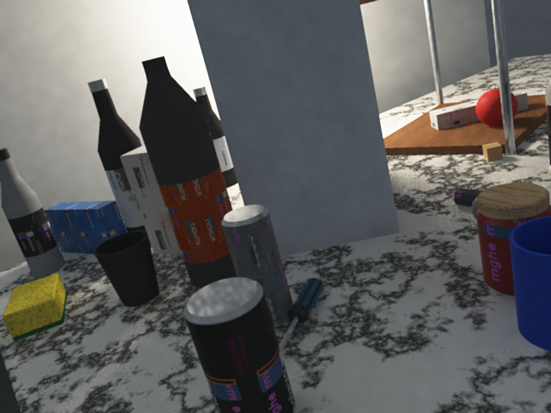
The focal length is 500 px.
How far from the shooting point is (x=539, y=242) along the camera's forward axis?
46.4 centimetres

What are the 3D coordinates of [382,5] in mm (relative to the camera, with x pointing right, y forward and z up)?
(344, 1610, 645)

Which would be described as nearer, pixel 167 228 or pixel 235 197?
pixel 167 228

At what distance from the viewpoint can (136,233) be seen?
72.5 centimetres

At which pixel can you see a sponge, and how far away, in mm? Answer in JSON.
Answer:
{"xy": [36, 307], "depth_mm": 685}

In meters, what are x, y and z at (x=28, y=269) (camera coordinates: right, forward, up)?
(-0.471, 0.957, -0.120)

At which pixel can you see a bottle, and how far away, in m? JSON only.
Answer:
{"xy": [28, 221], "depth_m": 0.874}

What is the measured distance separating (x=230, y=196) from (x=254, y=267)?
22.20 inches

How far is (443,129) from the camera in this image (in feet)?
3.645

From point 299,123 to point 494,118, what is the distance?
1.752 feet

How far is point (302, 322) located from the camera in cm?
55.4

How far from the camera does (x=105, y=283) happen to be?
0.800 m

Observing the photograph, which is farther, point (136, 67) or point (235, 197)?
point (136, 67)

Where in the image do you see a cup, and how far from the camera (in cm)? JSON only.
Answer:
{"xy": [129, 267], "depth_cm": 67.3}

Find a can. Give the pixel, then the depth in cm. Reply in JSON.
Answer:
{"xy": [259, 257], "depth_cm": 53.1}

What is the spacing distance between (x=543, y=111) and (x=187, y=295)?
837mm

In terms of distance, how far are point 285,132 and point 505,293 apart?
333mm

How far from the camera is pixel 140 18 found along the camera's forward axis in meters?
1.181

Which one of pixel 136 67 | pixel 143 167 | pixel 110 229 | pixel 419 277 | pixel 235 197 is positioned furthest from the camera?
pixel 136 67

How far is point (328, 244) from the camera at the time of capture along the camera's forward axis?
0.727 metres

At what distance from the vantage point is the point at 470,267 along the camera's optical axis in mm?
584
